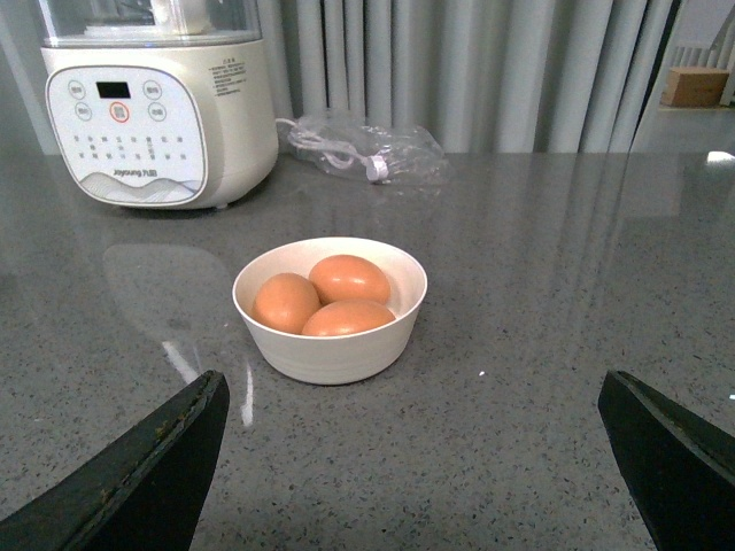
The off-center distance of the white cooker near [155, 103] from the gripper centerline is 0.201m to the left.
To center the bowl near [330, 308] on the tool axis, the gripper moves 0.030m to the left and 0.074m down.
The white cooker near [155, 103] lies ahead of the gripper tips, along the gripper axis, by 0.356m.
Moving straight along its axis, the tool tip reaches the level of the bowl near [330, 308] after 0.142m.
